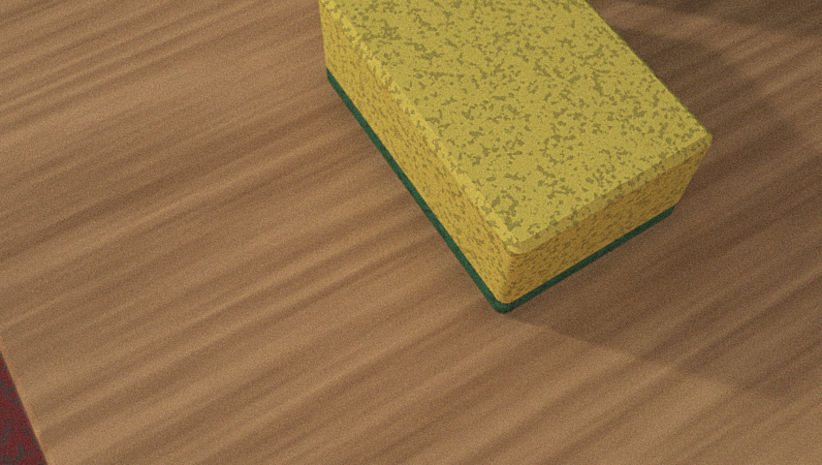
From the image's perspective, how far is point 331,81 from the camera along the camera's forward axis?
0.866 feet

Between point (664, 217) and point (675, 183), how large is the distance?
0.073 feet

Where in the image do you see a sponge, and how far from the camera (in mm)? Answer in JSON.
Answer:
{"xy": [515, 129], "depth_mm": 214}

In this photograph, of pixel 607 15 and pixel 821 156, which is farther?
pixel 607 15

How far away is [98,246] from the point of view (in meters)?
0.241

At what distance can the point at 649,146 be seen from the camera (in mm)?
213

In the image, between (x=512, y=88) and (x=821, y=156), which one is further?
(x=821, y=156)

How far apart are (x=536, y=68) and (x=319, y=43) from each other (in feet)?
0.262

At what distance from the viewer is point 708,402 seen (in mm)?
224

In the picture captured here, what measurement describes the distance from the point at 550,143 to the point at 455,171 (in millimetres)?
24

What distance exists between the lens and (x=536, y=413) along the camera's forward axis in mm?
222

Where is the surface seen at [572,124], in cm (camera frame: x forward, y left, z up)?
(21.5, -3.9, 2.6)

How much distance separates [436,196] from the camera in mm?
229

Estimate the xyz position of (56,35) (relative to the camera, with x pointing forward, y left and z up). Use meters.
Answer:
(0.274, 0.108, 0.060)

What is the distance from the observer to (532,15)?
0.757 ft

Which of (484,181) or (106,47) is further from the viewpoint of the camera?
(106,47)

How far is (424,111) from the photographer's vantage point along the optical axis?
216 millimetres
